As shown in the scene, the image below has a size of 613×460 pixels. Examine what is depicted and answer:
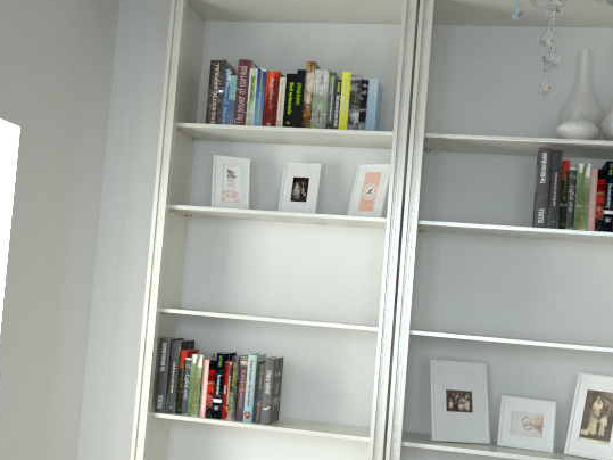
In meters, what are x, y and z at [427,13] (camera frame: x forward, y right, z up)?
(3.79, 0.45, 0.81)

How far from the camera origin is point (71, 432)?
4.19 metres

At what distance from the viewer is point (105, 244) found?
433 cm

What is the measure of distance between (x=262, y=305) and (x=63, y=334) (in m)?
0.82

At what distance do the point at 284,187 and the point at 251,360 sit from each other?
72 centimetres

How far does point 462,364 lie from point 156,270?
1234mm

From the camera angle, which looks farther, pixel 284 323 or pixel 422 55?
pixel 284 323

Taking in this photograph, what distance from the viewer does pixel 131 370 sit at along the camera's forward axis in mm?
4269

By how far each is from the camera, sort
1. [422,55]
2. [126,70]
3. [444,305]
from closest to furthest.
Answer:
1. [422,55]
2. [444,305]
3. [126,70]

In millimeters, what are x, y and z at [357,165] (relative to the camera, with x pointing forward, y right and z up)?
(4170, 209, 264)

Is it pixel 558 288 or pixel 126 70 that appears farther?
pixel 126 70

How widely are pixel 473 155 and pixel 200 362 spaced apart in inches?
53.7

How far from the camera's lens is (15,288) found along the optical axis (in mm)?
3602

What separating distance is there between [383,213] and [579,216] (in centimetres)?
81

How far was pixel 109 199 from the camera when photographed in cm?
434

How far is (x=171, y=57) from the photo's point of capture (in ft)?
13.0

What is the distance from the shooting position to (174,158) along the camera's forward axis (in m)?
4.05

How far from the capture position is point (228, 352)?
4.04 meters

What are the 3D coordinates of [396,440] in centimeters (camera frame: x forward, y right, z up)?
(368, 32, -76)

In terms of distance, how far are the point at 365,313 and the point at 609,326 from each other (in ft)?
3.07

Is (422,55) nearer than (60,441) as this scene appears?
Yes

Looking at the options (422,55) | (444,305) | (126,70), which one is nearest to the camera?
(422,55)

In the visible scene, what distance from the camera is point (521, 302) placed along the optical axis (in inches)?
158
